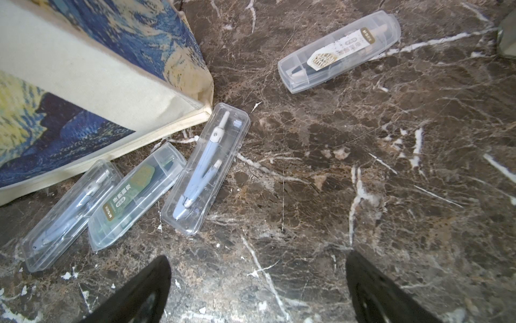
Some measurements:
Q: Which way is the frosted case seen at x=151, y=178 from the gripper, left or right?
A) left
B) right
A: A
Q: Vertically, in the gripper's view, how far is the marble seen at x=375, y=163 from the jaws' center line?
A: 4 mm up
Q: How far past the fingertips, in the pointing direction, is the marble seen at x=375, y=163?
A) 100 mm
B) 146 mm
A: A
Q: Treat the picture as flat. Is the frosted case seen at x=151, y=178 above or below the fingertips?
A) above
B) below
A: A
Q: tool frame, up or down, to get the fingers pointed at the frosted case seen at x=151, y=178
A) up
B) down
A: B
